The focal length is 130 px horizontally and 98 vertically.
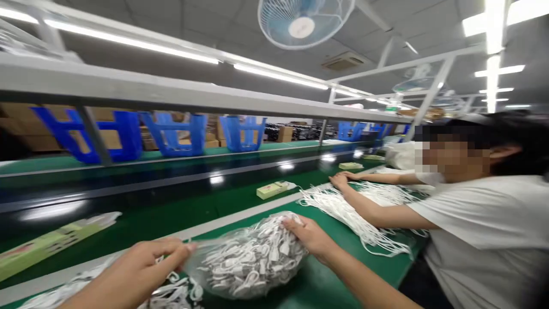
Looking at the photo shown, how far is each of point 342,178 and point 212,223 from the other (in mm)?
643

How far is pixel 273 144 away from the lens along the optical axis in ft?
5.161

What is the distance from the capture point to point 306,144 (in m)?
1.781

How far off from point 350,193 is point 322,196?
11.9cm

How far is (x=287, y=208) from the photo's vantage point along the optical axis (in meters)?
0.527

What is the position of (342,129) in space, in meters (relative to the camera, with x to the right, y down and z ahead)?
(1.449, -0.657, 2.689)

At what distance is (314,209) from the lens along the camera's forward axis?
1.710 ft

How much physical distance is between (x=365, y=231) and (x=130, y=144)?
1461mm

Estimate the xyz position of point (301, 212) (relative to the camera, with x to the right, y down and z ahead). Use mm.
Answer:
(118, 292, 513)

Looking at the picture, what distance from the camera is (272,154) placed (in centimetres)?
152.3

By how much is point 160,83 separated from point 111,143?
3.429 ft

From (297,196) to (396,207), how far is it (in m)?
0.328

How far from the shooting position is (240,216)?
463 millimetres

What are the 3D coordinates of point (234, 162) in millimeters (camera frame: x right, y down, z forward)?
(-379, 116, 1420)

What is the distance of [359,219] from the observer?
443 mm

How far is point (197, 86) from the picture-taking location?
0.272 metres

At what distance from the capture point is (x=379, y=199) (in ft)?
1.979

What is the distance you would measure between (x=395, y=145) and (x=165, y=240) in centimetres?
131.8
